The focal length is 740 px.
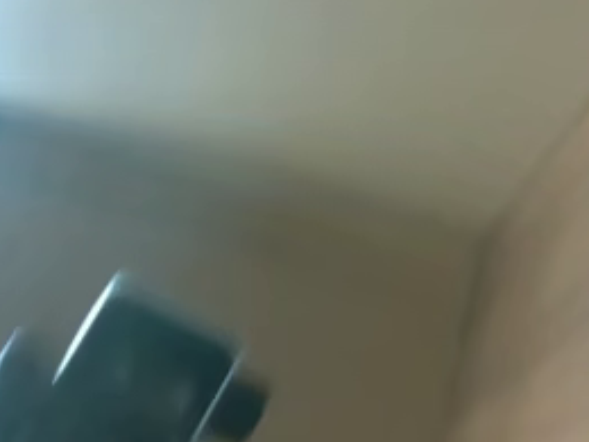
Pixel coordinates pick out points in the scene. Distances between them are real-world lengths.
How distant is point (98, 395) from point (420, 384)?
77.7 cm

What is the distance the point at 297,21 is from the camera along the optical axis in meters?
0.75

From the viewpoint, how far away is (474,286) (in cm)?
99.4

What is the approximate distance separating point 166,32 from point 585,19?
45.0 cm

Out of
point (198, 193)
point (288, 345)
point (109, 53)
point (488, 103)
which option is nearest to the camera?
point (488, 103)

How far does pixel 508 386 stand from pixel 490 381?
0.07 metres

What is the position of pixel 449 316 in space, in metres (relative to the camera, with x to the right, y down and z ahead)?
(0.212, 0.130, 0.981)

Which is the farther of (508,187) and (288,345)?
(288,345)

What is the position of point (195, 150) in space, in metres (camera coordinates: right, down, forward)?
(-0.131, -0.098, 1.062)

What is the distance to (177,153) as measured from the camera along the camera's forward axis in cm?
107.0

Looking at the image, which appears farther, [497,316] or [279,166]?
[279,166]

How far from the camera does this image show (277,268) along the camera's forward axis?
1.01 meters

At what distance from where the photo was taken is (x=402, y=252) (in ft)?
3.33

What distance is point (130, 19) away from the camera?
32.95 inches

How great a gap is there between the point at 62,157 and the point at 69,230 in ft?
0.35

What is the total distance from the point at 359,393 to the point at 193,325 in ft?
2.46

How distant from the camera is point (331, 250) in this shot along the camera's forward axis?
1018mm

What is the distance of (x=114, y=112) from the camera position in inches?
40.96

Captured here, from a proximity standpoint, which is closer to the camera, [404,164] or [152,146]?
[404,164]

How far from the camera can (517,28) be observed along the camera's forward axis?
0.66 metres

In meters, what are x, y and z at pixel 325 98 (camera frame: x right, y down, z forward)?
(0.038, -0.141, 0.857)

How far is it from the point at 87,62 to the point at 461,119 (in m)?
0.46

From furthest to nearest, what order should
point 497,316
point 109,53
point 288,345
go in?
point 288,345, point 109,53, point 497,316
